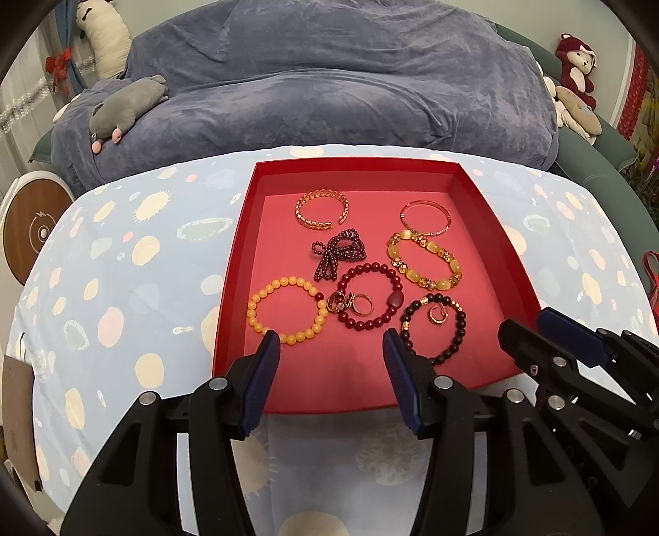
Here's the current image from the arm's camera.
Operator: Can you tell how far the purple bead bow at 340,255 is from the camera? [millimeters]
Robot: 231 millimeters
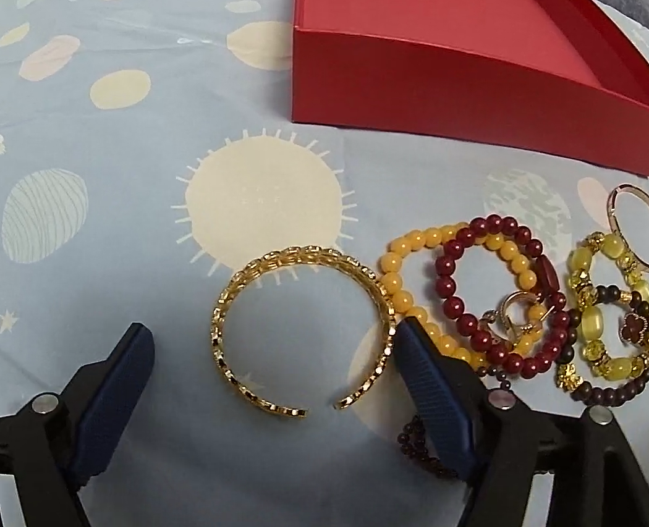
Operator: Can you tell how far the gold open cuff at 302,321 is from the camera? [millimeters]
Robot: 124 millimeters
